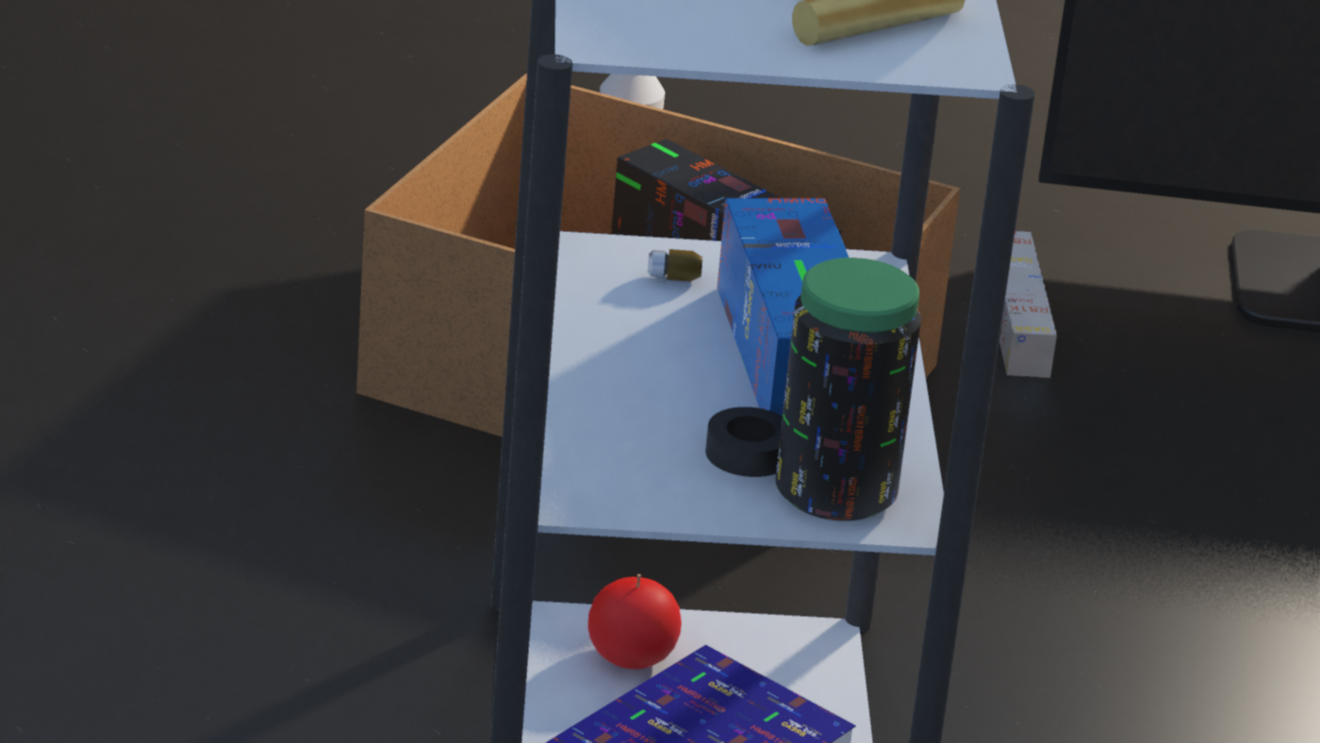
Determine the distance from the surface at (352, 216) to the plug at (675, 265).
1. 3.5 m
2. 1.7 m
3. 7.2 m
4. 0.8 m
4
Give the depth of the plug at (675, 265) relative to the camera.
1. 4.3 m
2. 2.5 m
2
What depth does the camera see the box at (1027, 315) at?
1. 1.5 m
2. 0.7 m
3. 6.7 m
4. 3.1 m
4
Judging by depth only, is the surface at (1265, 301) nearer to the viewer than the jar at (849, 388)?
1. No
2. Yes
1
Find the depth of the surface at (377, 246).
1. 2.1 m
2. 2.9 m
2
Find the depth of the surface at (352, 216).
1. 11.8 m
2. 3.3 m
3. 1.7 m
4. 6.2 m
2
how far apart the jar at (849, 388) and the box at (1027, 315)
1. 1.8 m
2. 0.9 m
2
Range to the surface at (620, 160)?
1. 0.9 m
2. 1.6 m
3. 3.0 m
3
